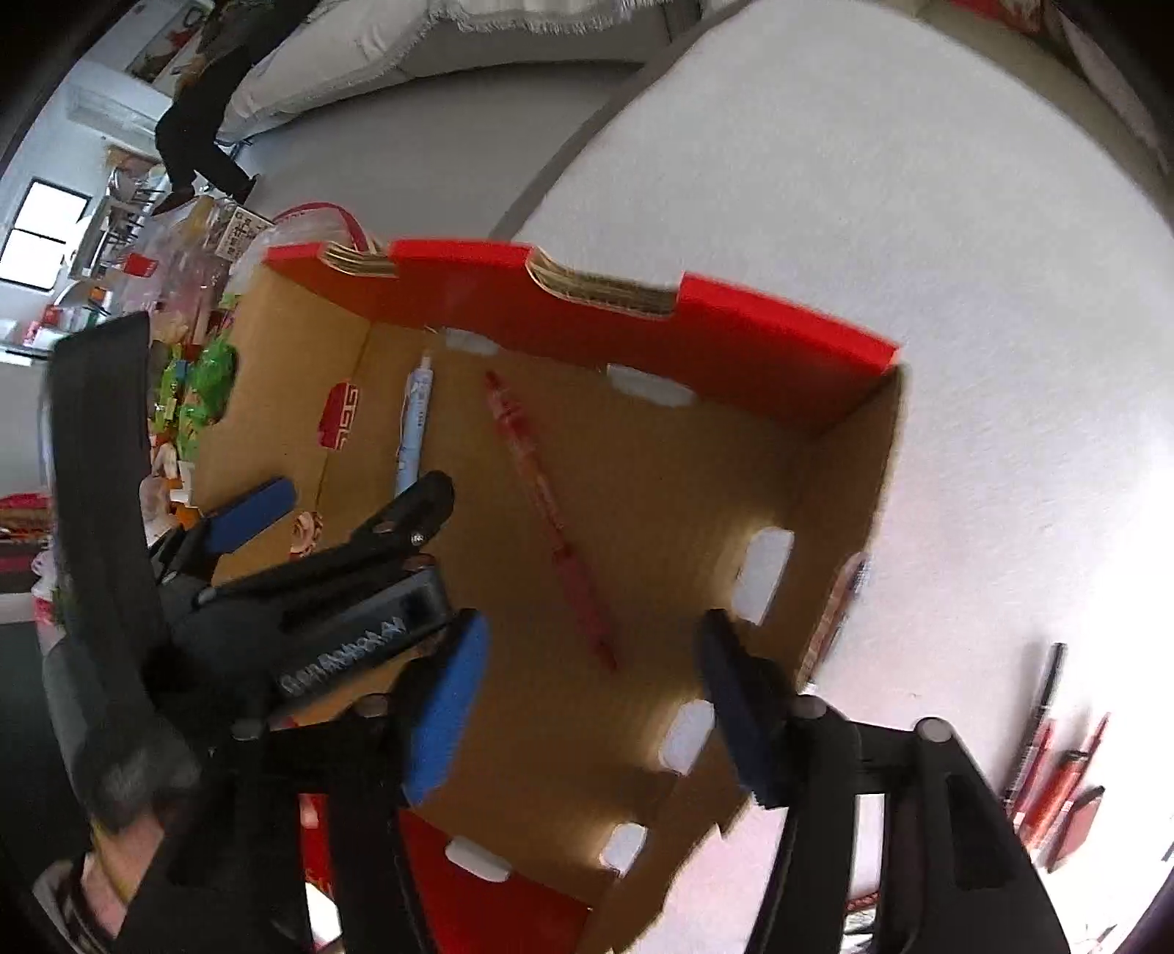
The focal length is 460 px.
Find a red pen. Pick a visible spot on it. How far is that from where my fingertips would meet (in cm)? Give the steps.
Where the fingertips would meet: at (595, 629), depth ≈ 12.9 cm
Red pen: at (588, 610), depth ≈ 19.2 cm
Ahead = object depth - fingertip depth = 19.2 - 12.9 = 6.3 cm
Right of the fingertips ≈ -0.2 cm
Down from the fingertips ≈ 0.9 cm
Straight-line distance = sqrt(ahead^2 + right^2 + down^2) = sqrt(6.3^2 + (-0.2)^2 + 0.9^2) = 6.4 cm
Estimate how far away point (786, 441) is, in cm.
16.9
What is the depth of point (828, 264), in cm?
16.8
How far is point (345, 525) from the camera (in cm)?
23.4
